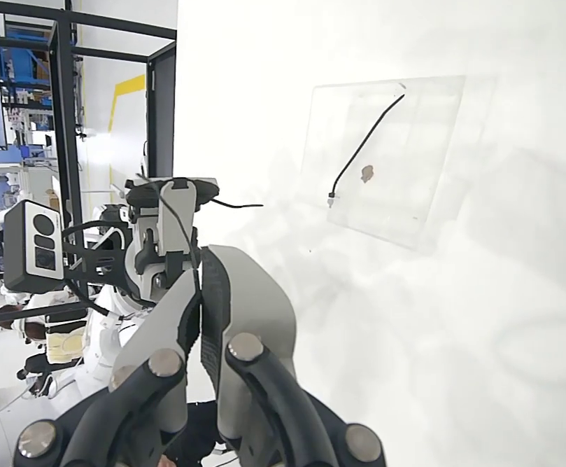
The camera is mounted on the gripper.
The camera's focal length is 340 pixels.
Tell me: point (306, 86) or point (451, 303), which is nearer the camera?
point (451, 303)

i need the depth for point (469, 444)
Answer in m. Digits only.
0.249

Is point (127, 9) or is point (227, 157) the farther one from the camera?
point (127, 9)

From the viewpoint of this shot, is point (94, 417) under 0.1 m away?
Yes.

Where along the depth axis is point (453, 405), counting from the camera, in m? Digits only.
0.257

